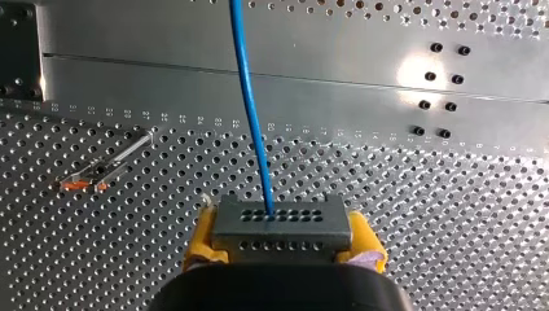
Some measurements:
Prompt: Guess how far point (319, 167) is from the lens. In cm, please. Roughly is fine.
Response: 46 cm

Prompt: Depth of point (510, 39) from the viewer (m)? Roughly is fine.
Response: 0.41 m

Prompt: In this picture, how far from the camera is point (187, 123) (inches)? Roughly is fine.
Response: 17 in

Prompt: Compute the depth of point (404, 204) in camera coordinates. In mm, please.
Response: 471 mm

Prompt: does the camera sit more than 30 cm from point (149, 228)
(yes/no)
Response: Yes

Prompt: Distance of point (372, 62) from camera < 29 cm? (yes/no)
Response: No

